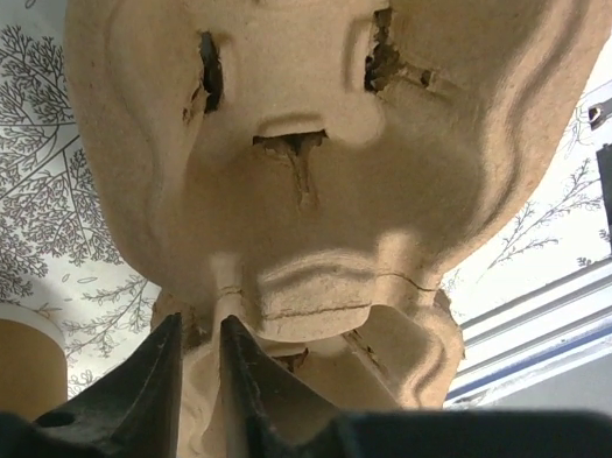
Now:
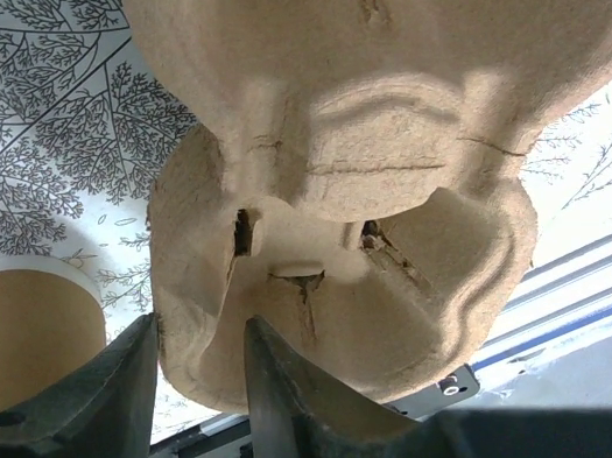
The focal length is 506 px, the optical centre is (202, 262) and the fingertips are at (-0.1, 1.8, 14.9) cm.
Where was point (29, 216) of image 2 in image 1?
out of view
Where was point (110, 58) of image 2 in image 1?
[67, 146]
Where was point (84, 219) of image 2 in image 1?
[49, 278]
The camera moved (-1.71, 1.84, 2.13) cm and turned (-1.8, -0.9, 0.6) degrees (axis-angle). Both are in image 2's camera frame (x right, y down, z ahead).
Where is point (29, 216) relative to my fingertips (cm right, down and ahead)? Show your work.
Match in image 1: out of view, so can't triangulate
Estimated depth ≈ 20.6 cm
Right of the camera = (x - centre x) · depth / focal length = (29 - 202) · 20.6 / 506 = -7.0 cm
Down from the camera = (y - centre y) · depth / focal length = (216 - 262) · 20.6 / 506 = -1.9 cm
From the fingertips = (right, down, depth) - fingertips = (-7.0, -1.9, 20.6) - (-0.1, 1.8, 14.9) = (-6.9, -3.7, 5.7) cm
If I closed now, would that point be between the fingertips? no
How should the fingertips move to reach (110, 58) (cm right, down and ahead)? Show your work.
Match in image 1: (67, 146)
Lens distortion: small
Without the rotation = (67, 146) rotated by (1.8, 0.9, -0.6) degrees = (73, 131)
Shift in y = 131 - 58 = 73 px
Pixels from centre = 131 - 262 = -131 px
Depth = (focal length · move down - pixels from centre · move ahead) / shift = (506 · 1.84 - (-131) · 2.13) / 73 = (931.04 - (-279.03)) / 73 = 1210.07 / 73 = 16.6 cm
Right of the camera = (x - centre x) · depth / focal length = (110 - 202) · 16.6 / 506 = -3.0 cm
Down from the camera = (y - centre y) · depth / focal length = (58 - 262) · 16.6 / 506 = -6.7 cm
From the fingertips = (right, down, depth) - fingertips = (-3.0, -6.7, 16.6) - (-0.1, 1.8, 14.9) = (-2.9, -8.5, 1.7) cm
If I closed now, would that point be between the fingertips? no
